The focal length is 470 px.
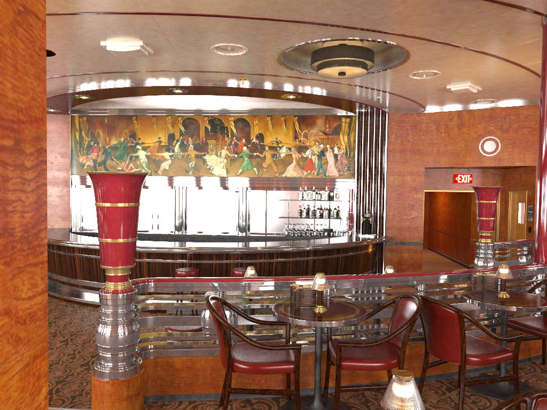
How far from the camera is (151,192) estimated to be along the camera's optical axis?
34.9ft

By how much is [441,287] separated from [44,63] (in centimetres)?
360

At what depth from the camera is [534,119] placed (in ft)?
28.2

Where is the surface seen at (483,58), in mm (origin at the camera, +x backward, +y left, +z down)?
(-5911, -2623, -1905)

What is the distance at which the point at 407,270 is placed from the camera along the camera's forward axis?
32.0 feet

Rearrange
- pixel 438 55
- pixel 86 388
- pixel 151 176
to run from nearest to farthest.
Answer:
pixel 86 388
pixel 438 55
pixel 151 176

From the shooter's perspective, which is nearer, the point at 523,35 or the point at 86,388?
the point at 86,388

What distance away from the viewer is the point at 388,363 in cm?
301

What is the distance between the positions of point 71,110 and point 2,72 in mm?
10566

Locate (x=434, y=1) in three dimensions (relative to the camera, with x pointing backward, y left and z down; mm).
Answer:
(-4163, -1415, -1849)

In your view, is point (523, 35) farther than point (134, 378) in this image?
Yes

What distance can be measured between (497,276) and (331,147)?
263 inches

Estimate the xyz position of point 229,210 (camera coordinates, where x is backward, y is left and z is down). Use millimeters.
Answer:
(-10511, 966, -33)

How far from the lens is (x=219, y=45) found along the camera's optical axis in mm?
5487

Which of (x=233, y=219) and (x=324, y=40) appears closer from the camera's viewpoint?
(x=324, y=40)

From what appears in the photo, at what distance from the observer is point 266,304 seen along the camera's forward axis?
3.50m

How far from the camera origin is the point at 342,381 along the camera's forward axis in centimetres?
360

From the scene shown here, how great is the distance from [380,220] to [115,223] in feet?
24.6

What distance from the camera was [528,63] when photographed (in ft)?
19.9

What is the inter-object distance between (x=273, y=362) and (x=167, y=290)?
97 cm

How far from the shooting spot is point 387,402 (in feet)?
4.63

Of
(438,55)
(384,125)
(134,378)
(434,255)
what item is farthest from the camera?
(434,255)

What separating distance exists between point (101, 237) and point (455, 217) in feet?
39.6
